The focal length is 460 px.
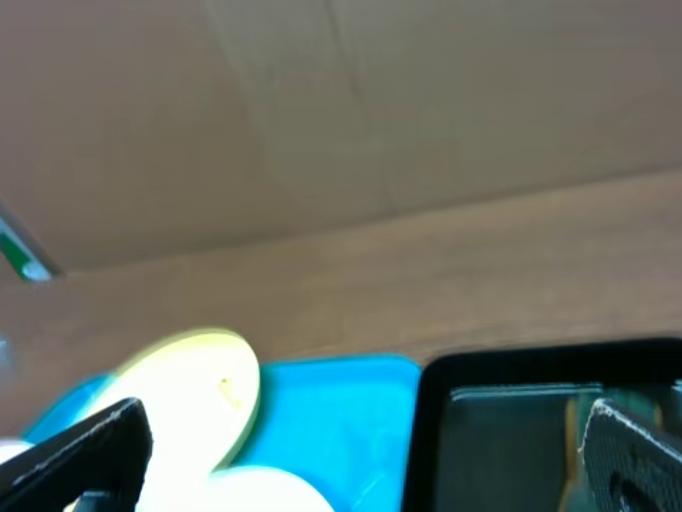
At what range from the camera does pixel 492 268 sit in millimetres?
484

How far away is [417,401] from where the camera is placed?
0.316m

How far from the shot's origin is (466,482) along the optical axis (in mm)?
293

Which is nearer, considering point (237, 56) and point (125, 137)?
point (237, 56)

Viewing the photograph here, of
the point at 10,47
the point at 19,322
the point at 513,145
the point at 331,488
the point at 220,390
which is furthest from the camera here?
the point at 19,322

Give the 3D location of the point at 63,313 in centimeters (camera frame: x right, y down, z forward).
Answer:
(-44.6, 9.3, 76.1)

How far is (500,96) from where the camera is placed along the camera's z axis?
53.1 centimetres

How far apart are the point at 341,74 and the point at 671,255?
409 millimetres

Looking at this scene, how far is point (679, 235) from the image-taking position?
42.6cm

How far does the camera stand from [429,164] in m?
0.606

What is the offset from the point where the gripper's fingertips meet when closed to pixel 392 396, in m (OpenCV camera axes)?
(0.038, 0.080, 0.282)

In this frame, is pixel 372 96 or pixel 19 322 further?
pixel 19 322

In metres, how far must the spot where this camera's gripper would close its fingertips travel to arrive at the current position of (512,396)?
0.279

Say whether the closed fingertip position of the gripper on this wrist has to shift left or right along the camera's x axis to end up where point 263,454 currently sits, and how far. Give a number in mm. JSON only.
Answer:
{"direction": "left", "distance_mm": 67}

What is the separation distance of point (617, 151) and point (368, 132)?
12.01 inches

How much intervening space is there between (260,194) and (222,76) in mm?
175

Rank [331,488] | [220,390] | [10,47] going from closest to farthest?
1. [331,488]
2. [220,390]
3. [10,47]

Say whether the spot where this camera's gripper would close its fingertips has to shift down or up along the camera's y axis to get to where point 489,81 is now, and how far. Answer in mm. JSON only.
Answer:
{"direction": "up", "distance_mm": 237}

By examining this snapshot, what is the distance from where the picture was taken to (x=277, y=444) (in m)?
0.378

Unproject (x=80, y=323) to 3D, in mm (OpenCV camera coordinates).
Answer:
(-390, 101, 709)

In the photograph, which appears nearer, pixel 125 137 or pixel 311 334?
pixel 311 334

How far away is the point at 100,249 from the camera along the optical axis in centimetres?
89.0

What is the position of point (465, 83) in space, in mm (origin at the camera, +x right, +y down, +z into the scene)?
(147, -203, 534)

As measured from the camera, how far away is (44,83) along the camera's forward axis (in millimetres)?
693

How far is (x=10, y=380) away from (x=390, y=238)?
0.535m

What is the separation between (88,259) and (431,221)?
26.97 inches

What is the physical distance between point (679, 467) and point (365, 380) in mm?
345
